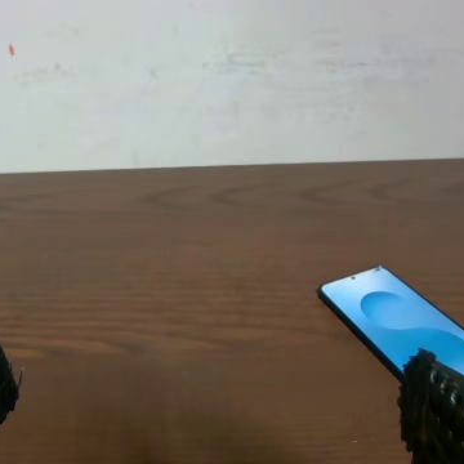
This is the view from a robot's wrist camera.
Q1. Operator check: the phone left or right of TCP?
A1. right

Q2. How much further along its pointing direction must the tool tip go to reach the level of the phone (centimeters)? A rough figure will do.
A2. 20

